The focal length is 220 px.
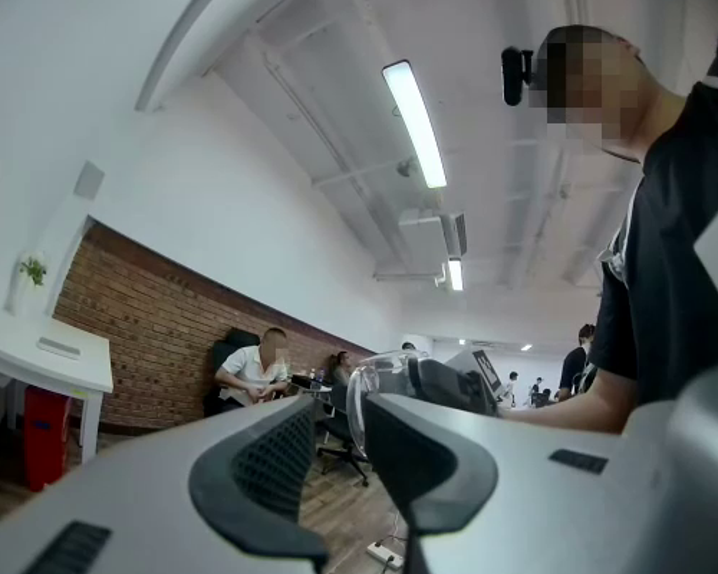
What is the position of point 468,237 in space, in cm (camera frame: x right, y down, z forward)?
(178.4, -80.7, 332.3)

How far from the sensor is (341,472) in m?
1.710

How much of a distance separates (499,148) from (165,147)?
3014 millimetres

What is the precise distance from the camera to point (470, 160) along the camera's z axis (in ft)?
6.923

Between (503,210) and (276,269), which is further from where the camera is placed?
(503,210)

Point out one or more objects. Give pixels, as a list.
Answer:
- cup (378, 373)

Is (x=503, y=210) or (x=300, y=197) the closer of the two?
(x=300, y=197)

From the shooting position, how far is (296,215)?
232.7cm

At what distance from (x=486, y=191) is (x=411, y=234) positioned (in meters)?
1.127

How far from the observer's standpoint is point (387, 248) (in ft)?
12.283

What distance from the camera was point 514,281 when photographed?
13.769 feet

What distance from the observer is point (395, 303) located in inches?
204.10

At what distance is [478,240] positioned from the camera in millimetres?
3348

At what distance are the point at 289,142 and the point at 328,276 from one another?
66.44 inches

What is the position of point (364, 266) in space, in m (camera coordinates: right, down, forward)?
(0.089, -0.362, 3.740)

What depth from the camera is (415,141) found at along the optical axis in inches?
63.47

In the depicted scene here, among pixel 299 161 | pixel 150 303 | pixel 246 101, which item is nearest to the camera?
pixel 150 303

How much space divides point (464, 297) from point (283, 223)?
14.041 ft
